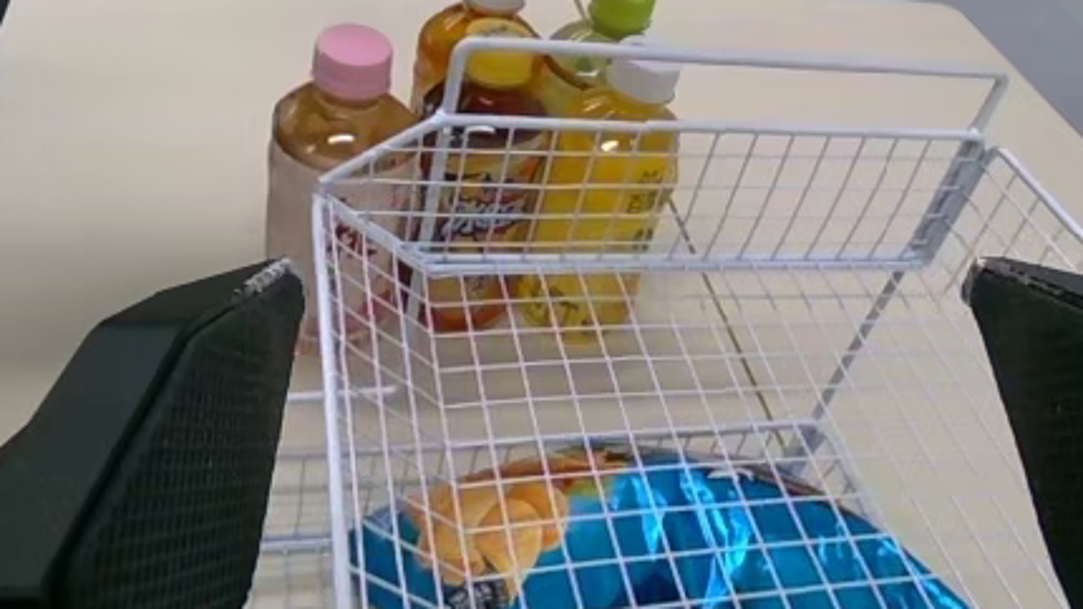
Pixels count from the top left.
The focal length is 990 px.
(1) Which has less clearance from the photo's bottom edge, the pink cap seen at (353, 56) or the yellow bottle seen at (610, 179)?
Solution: the yellow bottle
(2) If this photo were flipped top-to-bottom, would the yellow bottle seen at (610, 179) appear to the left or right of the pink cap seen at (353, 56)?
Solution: right
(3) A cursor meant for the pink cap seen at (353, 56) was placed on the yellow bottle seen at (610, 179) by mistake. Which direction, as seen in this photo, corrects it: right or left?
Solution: left
